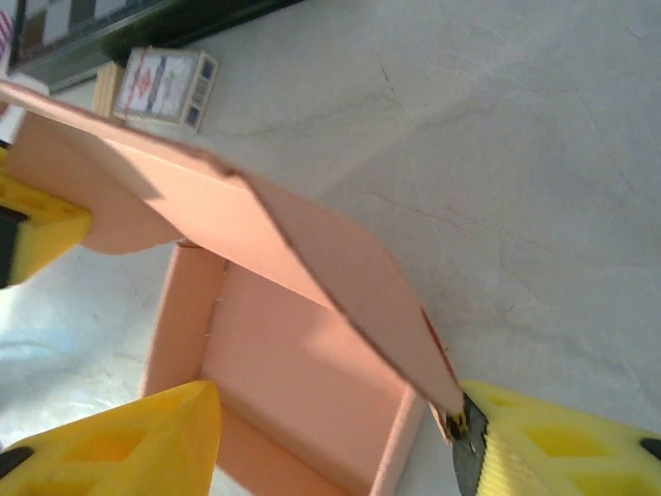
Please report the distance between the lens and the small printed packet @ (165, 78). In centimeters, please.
around 31.8 centimeters
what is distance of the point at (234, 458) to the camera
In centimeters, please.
around 23.6 centimeters
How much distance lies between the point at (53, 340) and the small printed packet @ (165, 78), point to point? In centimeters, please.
around 25.9 centimeters
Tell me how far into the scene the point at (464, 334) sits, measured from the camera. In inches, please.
around 8.0 inches
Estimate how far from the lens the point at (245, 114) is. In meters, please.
around 0.297 meters
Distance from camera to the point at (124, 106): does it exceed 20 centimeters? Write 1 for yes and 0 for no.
1
